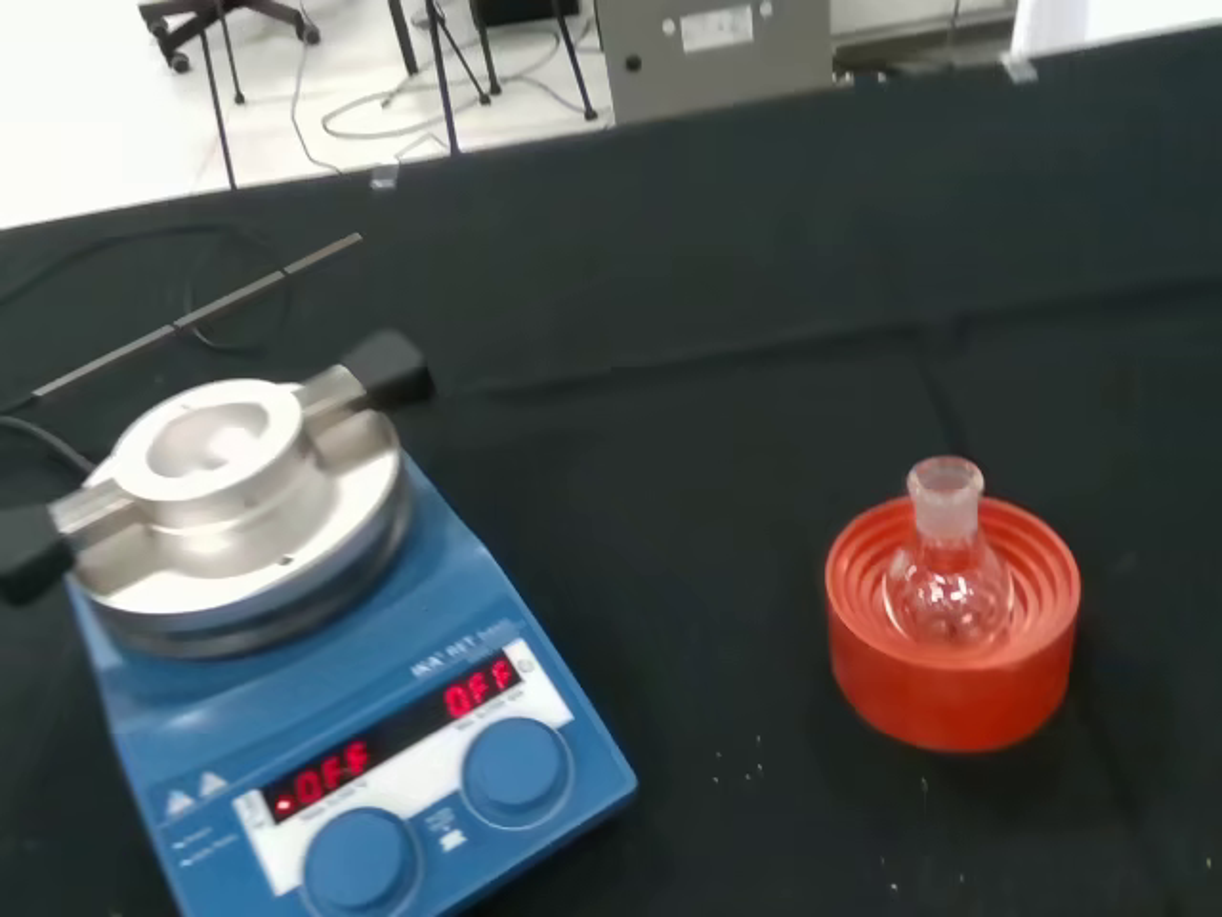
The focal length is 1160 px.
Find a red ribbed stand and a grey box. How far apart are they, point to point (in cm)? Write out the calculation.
Red ribbed stand: pixel (944, 698), depth ≈ 43.4 cm
Grey box: pixel (680, 56), depth ≈ 221.3 cm
Gap across the image ≈ 85.2 cm
Depth gap = 221.3 − 43.4 = 177.9 cm
Total distance = √(gap across the image² + depth gap²) = √(85.2² + 177.9²) = 197.2 cm
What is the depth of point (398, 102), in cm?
288.4
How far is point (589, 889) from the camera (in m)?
0.431
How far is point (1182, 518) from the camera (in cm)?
52.5
